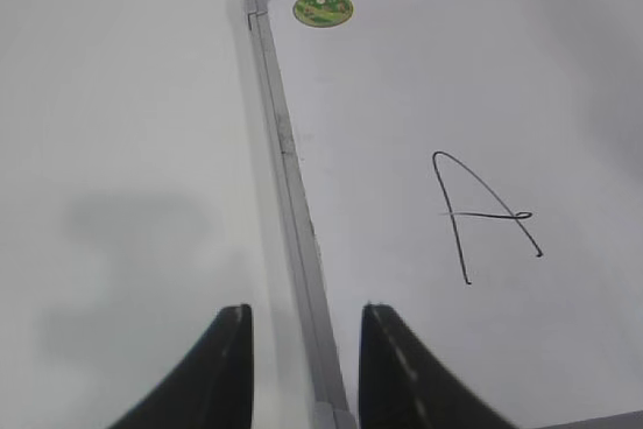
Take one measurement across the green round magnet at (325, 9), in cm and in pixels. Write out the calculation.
Actual size ≈ 5.5 cm
Edge pixels: (293, 7), (352, 11)
Size in pixels = √((352 - 293)² + (11 - 7)²) = 59 px
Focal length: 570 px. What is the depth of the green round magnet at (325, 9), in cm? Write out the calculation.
Distance = focal length · actual size / size in pixels = 570 · 5.5 / 59 = 53.1 cm
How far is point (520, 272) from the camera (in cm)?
36.2
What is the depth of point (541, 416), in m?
0.306
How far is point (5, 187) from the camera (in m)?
0.416
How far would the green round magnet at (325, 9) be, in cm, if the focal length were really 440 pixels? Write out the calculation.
Distance = focal length · actual size / size in pixels = 440 · 5.5 / 59 = 41.0 cm
